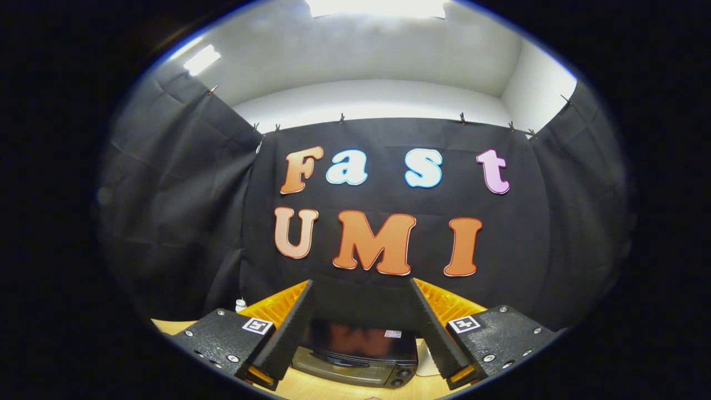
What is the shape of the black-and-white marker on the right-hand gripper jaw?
The marker is square.
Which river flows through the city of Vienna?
The Danube
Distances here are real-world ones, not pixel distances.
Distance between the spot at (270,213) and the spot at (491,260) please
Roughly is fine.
1124 millimeters
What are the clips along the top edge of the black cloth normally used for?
They are normally used to hold fabric or similar items in place.
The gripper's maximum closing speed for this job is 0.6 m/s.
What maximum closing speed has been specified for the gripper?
0.6 m/s
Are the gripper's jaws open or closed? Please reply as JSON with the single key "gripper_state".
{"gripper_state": "open"}
